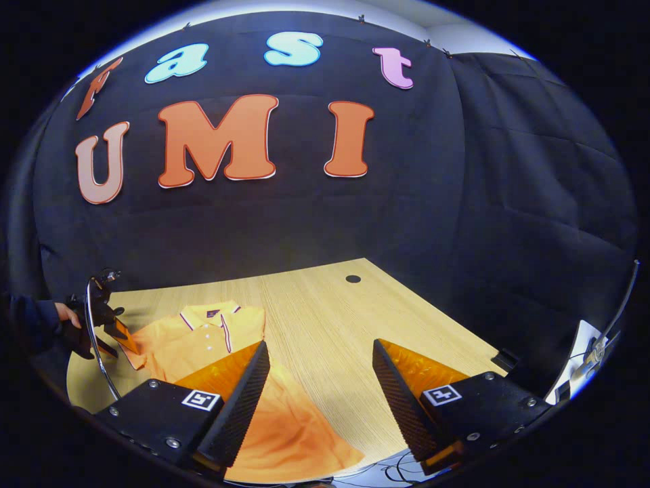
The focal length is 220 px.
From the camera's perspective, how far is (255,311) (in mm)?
509

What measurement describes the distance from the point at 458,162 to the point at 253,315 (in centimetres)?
84.1

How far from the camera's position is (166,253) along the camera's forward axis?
562 mm

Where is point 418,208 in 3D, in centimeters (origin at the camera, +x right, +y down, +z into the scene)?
(37.0, -15.9, 79.5)

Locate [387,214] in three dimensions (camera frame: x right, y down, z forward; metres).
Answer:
(0.242, -0.129, 0.810)

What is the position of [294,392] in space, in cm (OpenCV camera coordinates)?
(-4.8, 28.6, 29.0)

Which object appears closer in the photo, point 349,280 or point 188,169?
point 188,169

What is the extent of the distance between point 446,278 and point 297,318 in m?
0.58

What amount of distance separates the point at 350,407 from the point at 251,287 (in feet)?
1.66

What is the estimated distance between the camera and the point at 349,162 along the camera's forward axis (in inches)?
25.76

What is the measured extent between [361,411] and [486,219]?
0.70 metres

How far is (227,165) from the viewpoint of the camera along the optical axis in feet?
1.72

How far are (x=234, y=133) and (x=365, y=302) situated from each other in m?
0.65

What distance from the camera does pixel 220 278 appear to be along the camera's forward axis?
673 millimetres

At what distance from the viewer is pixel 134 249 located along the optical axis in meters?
0.51

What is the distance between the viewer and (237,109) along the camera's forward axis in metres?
0.45

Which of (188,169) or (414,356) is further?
(188,169)

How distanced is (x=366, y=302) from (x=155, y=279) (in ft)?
2.30

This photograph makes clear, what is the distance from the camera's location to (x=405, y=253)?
2.894 ft

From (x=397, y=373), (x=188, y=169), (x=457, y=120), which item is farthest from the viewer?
(x=457, y=120)

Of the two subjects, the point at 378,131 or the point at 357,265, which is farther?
the point at 357,265

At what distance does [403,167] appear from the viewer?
0.74m

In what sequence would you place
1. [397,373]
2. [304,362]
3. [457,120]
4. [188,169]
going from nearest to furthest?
[397,373], [304,362], [188,169], [457,120]
